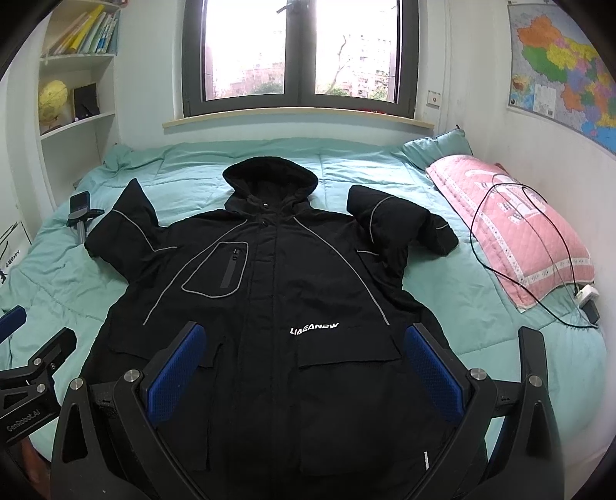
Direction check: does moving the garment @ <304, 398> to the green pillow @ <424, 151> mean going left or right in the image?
right
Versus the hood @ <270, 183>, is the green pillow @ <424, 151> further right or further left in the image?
right
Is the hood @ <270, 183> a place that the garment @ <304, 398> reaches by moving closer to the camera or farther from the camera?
farther
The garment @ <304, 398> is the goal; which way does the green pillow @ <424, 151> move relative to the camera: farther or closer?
closer
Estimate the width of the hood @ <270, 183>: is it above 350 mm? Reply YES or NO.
NO
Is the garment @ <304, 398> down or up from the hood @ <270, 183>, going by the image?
down
